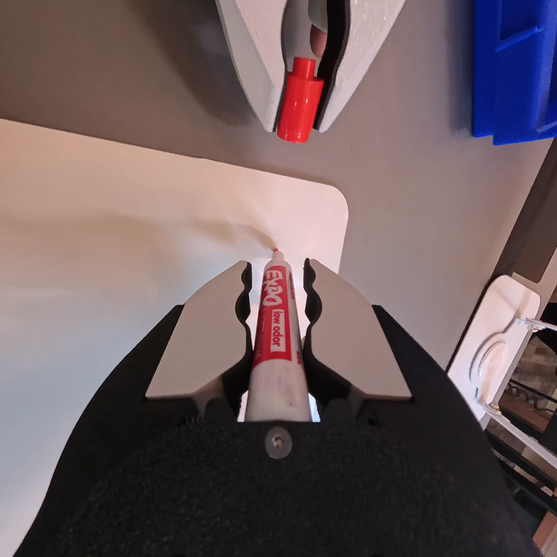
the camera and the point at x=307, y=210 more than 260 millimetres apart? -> no
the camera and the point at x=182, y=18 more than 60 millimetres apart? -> yes
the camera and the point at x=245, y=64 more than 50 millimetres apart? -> yes
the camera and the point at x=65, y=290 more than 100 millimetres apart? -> yes
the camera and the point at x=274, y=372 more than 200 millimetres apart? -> no
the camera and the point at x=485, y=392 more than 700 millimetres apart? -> no
